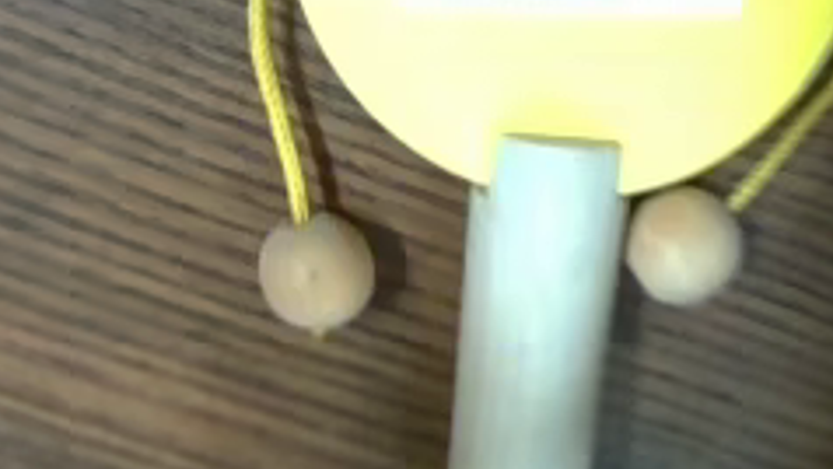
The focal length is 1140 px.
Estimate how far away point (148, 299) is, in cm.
12.5
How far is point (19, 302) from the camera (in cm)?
12.5
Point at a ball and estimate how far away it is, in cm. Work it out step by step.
Pixel: (684, 236)
Endpoints: (628, 245), (740, 245)
Size in pixels = 740 - 628 = 112 px
Real size ≈ 1.1 cm
Distance = focal length * real size / size in pixels = 1140 * 1.1 / 112 = 11.2 cm
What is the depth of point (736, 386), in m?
0.131
